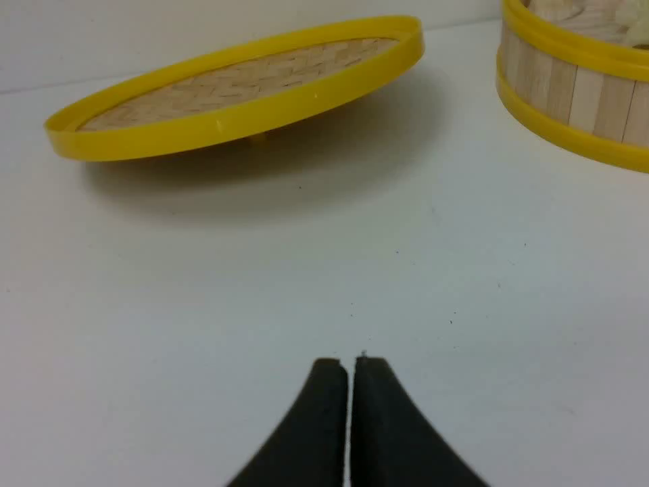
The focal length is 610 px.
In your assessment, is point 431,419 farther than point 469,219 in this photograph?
No

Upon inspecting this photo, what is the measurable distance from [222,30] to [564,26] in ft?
0.924

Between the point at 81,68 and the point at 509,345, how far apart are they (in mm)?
451

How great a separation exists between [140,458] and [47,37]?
0.409 m

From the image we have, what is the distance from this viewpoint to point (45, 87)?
55.6cm

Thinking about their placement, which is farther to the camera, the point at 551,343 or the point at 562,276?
the point at 562,276

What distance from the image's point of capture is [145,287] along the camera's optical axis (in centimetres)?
33.8

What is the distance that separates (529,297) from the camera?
301 mm

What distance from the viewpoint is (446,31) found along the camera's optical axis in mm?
556

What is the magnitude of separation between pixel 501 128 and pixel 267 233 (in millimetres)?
183

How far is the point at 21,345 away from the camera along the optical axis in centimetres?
31.5

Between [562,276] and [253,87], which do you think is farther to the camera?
[253,87]

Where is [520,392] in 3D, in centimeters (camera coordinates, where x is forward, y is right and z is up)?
(26.0, 8.4, -6.4)

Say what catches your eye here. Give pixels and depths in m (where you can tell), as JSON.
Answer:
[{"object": "steamer basket", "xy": [611, 101], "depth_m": 0.356}, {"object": "lid", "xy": [241, 95]}]

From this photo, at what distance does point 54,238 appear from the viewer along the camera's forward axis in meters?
0.383

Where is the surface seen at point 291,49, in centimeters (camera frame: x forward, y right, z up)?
(51.6, -2.7, 16.3)

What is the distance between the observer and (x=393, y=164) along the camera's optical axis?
0.403 metres

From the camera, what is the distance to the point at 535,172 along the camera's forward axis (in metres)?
0.381
